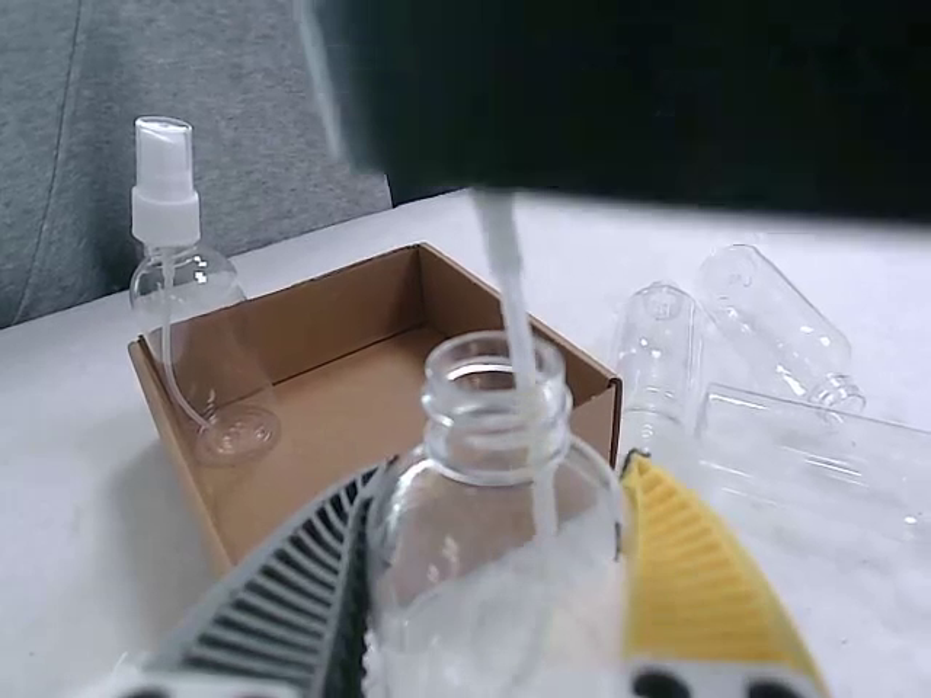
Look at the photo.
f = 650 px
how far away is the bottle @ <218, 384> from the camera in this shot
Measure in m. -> 0.296
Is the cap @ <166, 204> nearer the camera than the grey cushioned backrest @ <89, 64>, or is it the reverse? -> cap
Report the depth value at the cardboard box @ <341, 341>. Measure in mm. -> 354
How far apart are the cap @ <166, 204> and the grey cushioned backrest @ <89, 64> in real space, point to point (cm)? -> 21.8
